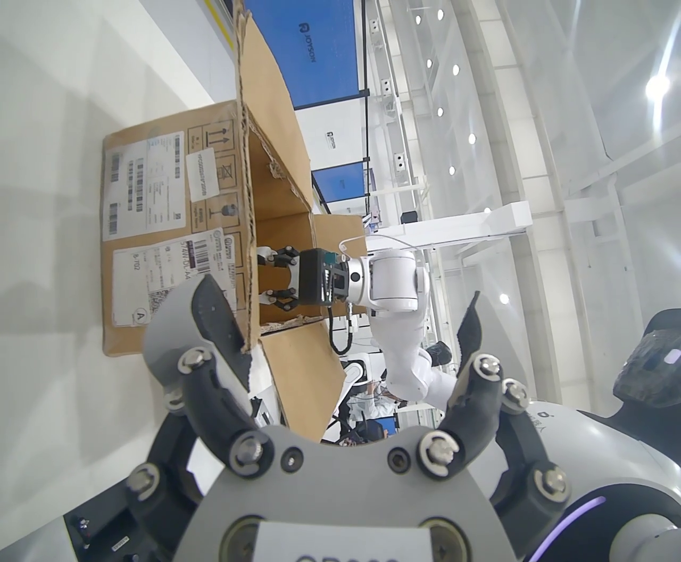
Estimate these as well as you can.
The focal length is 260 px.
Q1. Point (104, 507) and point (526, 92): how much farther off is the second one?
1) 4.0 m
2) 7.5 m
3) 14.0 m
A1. 1) 4.0 m

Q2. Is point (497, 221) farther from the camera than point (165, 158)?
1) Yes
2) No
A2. 1) Yes

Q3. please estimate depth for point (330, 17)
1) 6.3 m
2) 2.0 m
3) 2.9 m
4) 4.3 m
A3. 2) 2.0 m

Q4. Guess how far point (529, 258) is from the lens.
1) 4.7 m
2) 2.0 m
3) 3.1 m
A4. 1) 4.7 m

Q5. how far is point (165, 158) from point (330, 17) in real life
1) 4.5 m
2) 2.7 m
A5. 2) 2.7 m

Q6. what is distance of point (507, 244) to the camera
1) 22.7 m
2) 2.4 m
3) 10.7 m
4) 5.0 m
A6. 4) 5.0 m

